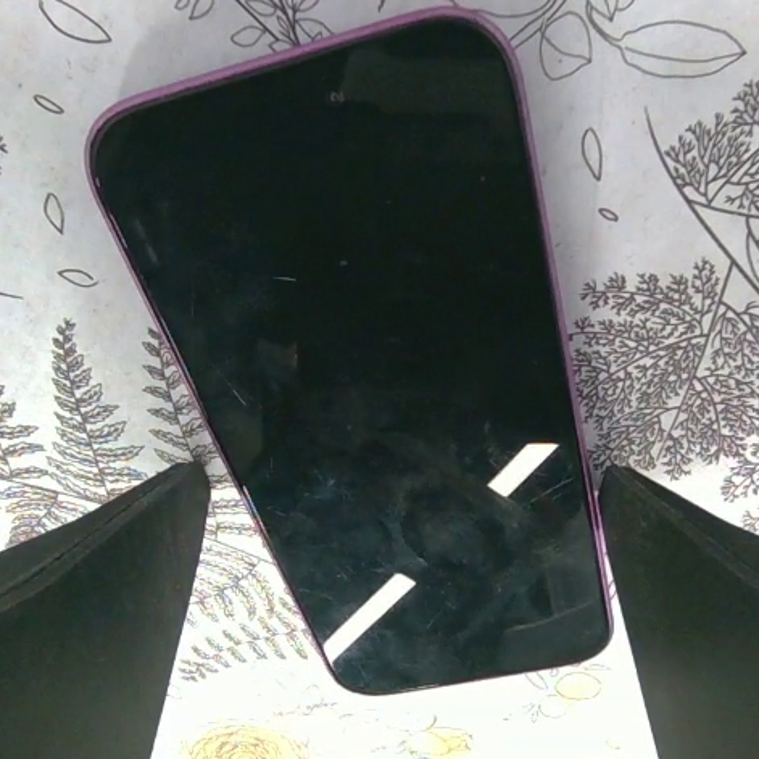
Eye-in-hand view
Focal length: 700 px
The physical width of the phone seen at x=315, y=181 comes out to seven centimetres.
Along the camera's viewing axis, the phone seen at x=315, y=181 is eleven centimetres out.
